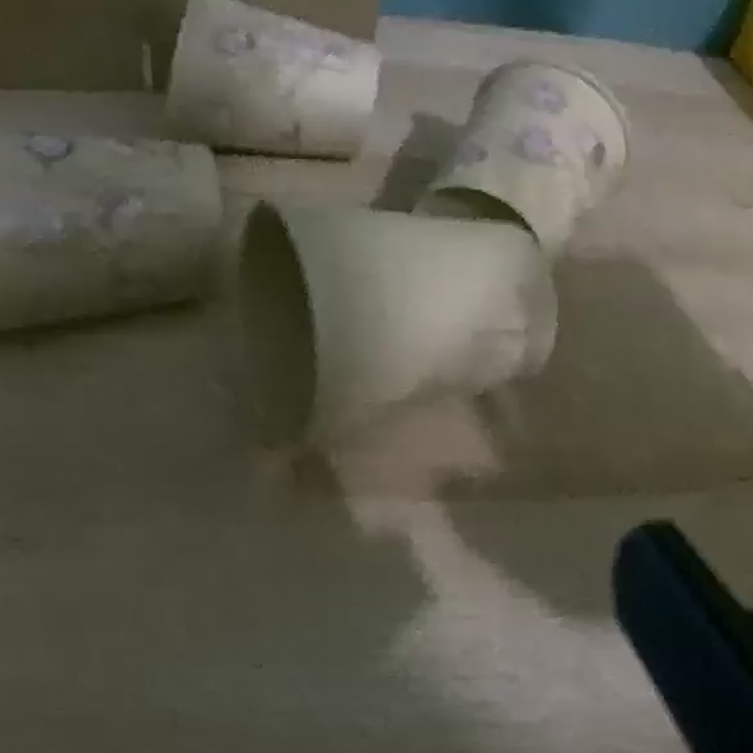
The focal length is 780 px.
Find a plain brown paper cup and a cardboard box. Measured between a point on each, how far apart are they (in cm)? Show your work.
Plain brown paper cup: at (57, 225), depth ~ 22.5 cm
Cardboard box: at (57, 29), depth ~ 34.9 cm
Offset across the image ~ 11.9 cm
Depth offset = 34.9 - 22.5 = 12.4 cm
Straight-line distance = sqrt(offset across the image**2 + depth offset**2) = sqrt(11.9**2 + 12.4**2) = 17.2 cm
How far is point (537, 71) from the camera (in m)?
0.286
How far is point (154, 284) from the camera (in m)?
0.249
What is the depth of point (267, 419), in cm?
24.0
